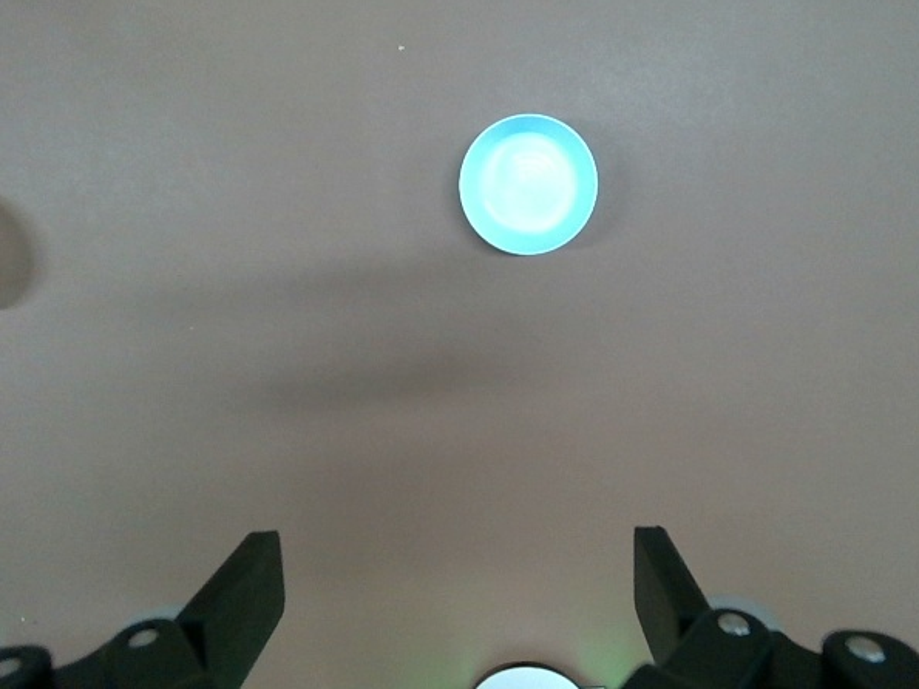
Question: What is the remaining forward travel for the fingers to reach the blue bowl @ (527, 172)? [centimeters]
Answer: 41.0

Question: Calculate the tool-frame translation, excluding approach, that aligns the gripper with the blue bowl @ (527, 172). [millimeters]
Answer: right by 42, up by 151

